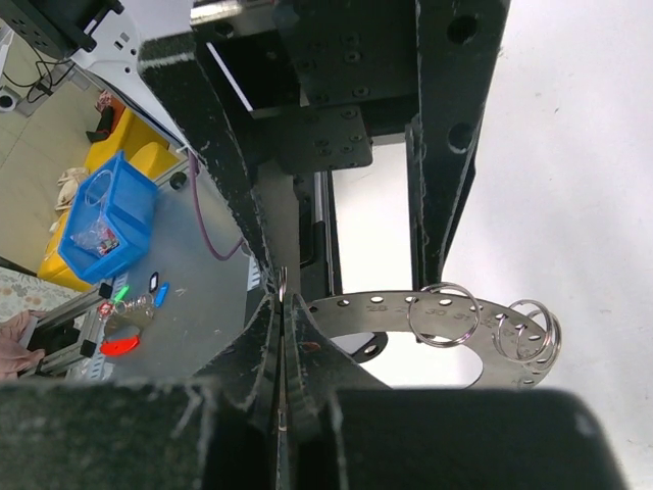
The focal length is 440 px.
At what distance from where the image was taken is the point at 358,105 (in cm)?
16.3

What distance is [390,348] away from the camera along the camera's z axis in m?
0.444

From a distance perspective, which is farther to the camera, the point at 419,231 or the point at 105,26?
the point at 105,26

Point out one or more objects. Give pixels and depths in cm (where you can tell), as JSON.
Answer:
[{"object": "ring", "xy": [385, 306]}, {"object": "blue bin", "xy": [99, 219], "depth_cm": 85.0}]

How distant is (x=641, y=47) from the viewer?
0.465m

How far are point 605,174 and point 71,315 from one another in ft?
3.108

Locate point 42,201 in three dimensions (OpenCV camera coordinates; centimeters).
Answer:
(-179.7, -27.5, 262.2)

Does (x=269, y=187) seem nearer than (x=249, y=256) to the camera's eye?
Yes

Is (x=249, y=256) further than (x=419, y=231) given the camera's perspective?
Yes

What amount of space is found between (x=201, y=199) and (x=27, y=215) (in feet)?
7.557

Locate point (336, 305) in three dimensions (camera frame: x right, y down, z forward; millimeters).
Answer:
(3, 23, 170)

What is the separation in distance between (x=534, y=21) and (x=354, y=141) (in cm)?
52.1

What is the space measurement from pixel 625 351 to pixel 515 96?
1.019ft

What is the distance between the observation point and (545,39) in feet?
1.783

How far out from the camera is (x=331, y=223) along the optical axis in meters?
0.592

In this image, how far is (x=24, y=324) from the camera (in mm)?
921

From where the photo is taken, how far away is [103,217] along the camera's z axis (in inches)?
30.97

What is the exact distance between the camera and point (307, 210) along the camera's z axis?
0.627m
